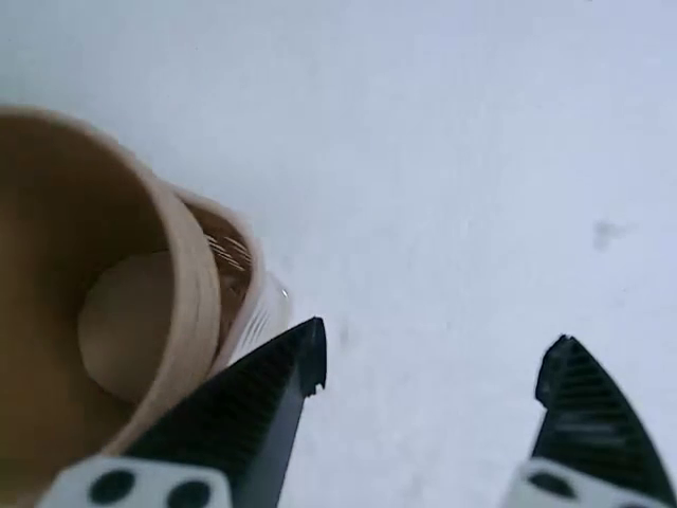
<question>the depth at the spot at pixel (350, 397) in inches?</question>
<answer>Looks like 10.3 inches.</answer>
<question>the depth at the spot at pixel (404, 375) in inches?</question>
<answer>Looks like 10.4 inches.</answer>
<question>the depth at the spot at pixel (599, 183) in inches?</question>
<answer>Looks like 11.3 inches.</answer>
